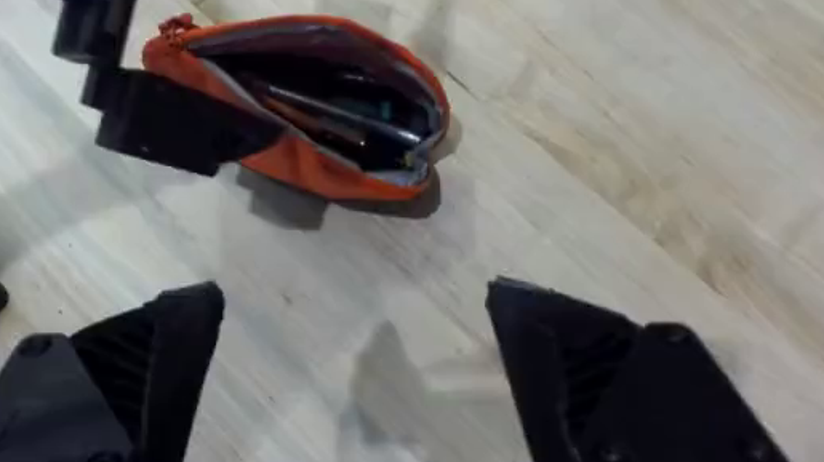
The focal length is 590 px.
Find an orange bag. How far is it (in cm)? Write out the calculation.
Position in the image: (300, 43)
Edge pixels: (149, 40), (436, 144)
Apparent size = √((436 − 149)² + (144 − 40)²) = 305 px
Physical size ≈ 21.1 cm
Distance = focal length × physical size ÷ apparent size = 590 × 21.1 ÷ 305 = 40.8 cm
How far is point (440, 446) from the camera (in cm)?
41.8
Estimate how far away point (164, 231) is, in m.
0.477
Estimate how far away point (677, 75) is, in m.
0.411
